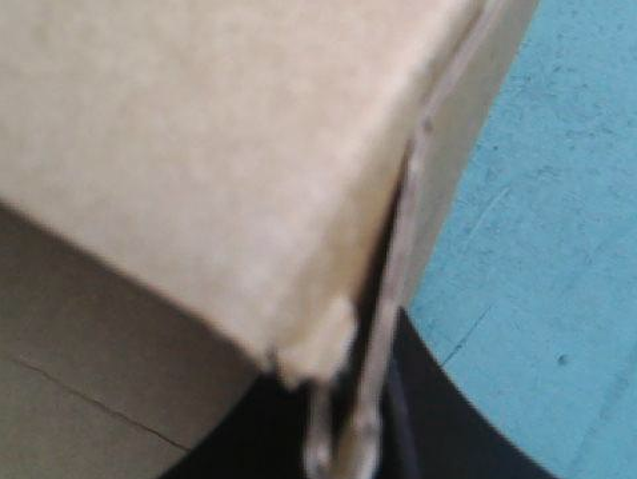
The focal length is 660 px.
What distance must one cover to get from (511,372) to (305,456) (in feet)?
0.598

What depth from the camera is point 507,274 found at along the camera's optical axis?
253 millimetres

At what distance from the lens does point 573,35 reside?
28.2 centimetres

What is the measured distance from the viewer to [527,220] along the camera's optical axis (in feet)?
0.850

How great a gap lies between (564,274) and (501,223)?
0.030 m

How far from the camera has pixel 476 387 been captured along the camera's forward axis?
0.791 feet

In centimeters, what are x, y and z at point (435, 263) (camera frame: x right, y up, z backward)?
(4.5, -0.9, -25.5)

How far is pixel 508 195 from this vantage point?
0.262 m

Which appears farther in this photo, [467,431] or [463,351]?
[463,351]

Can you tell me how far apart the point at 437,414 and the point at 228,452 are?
0.026 meters

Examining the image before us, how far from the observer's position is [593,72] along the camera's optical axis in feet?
0.910

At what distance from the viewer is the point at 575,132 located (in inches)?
10.61

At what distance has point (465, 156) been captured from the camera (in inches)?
10.14

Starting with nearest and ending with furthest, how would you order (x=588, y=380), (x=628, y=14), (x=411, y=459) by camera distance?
(x=411, y=459), (x=588, y=380), (x=628, y=14)

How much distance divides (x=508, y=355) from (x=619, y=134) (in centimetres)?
10.5

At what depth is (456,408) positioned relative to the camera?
8.7 centimetres

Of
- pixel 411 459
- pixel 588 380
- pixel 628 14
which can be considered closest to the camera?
pixel 411 459

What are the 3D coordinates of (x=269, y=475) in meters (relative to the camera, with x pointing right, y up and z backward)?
(-0.005, -0.024, -0.072)

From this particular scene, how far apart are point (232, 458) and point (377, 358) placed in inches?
1.20

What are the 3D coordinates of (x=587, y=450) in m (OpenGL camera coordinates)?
(0.093, -0.073, -0.235)

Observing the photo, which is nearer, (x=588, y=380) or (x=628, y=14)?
(x=588, y=380)

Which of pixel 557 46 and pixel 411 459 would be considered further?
pixel 557 46

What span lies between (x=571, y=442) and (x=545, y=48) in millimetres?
160
